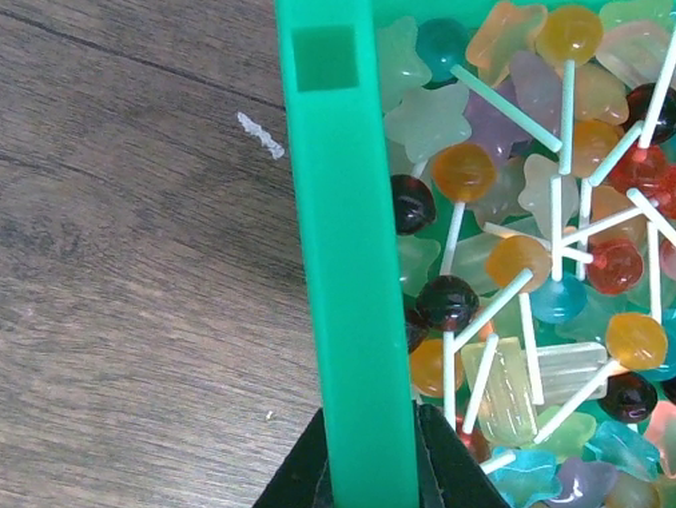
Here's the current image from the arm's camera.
Say whether the point at x=28, y=425 is located less than 8 centimeters from the camera that shot this. True or false?
False.
What distance is the point at x=465, y=42 from the camera at, in cm? Round it. Number only.
12
Find the depth of the point at x=672, y=358. Use cm. Round it. Number only.
13
The point at x=516, y=185 from the point at x=305, y=169, distance, in cm? Round it. Number only.
8
Need the farther of the point at x=305, y=169 and the point at x=120, y=497 from the camera.
point at x=120, y=497
Say how far the point at x=465, y=42 is from the point at x=28, y=425. Use cm. Round it. Number only.
14
